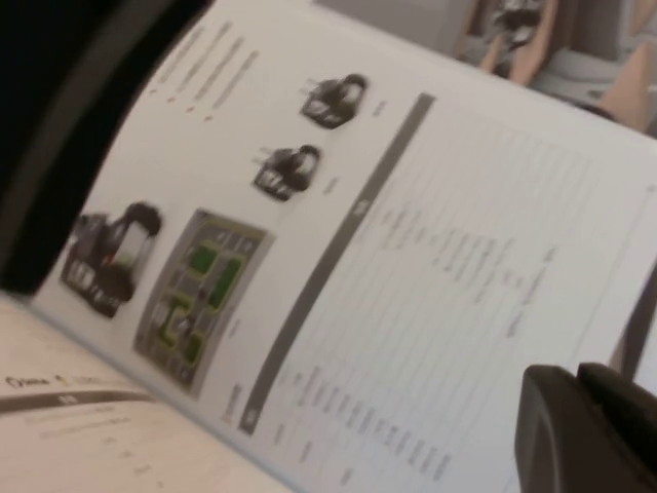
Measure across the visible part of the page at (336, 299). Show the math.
Physical size ≈ 22.5 cm
Endpoints: (254, 460), (458, 62)
Apparent size = √((458 − 254)² + (460 − 62)²) = 447 px
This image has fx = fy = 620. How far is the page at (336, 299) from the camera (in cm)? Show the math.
Depth = focal length × physical size / apparent size = 620 × 22.5 / 447 = 31.2 cm
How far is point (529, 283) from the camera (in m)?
0.280
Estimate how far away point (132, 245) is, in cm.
31.8
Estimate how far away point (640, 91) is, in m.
0.317
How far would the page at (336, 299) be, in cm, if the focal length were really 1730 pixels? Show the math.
Depth = focal length × physical size / apparent size = 1730 × 22.5 / 447 = 87.1 cm
